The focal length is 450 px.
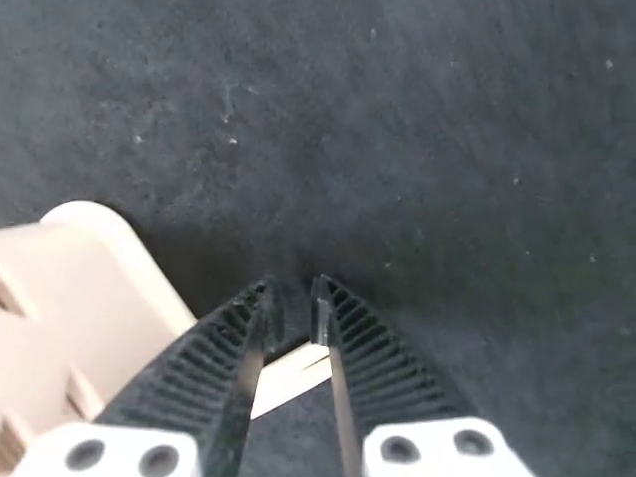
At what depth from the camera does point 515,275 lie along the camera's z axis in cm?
11.9

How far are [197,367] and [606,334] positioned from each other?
0.10 metres

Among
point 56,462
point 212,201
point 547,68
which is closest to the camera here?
point 56,462

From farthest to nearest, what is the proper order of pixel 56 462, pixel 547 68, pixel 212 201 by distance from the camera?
pixel 212 201 > pixel 547 68 > pixel 56 462

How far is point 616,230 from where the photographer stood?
11.2cm

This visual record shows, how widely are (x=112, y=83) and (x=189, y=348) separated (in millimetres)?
83

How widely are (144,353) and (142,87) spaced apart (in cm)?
7.5

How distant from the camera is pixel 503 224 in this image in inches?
4.62

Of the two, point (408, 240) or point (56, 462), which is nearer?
point (56, 462)

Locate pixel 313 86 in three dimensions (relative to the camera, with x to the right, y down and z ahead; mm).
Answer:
(-1, -40, 120)

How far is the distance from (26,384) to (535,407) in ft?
0.40

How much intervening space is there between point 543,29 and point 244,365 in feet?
0.34

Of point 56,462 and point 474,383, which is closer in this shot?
point 56,462

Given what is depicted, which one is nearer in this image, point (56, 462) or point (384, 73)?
point (56, 462)

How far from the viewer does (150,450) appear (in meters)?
0.07

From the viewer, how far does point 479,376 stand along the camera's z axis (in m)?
0.13

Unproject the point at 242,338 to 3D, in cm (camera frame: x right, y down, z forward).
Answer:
(-1.8, 2.3, 10.6)

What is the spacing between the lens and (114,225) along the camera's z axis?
13.5 centimetres

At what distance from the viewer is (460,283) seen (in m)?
0.12

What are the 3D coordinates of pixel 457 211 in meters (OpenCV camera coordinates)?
(0.036, -0.007, 0.119)

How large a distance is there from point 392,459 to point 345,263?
0.196ft

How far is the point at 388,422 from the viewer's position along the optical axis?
0.08 metres

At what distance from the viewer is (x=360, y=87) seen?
118 millimetres
